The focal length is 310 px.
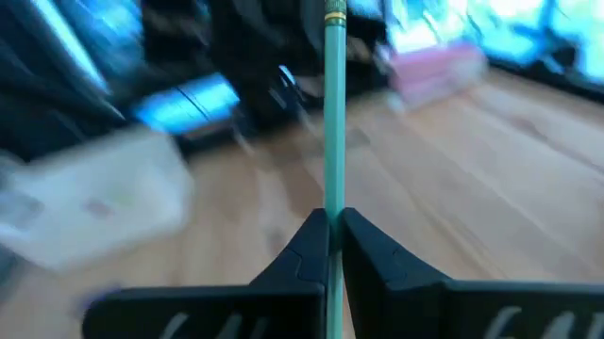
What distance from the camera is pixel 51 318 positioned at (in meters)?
0.30

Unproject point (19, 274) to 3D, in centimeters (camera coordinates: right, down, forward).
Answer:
(-35.0, 12.7, 36.8)

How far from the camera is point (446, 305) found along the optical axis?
3.7cm

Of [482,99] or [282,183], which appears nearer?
[282,183]

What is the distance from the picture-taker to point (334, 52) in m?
0.10

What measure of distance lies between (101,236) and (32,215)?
0.244 ft

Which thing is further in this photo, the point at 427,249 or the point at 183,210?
the point at 183,210

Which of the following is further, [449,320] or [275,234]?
[275,234]

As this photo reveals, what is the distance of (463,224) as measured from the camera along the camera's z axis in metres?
0.27

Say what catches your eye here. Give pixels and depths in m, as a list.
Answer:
- teal pen [332, 112]: 0.101 m

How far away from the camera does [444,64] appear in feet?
1.50

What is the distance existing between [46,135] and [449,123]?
22.48 inches

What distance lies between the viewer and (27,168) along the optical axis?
1.431ft

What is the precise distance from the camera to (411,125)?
0.41m

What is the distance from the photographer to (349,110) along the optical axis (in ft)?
1.62

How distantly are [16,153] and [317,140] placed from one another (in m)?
0.43

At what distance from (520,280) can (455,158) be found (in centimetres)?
15.3

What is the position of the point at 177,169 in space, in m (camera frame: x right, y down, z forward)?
(-0.180, 0.000, 0.423)
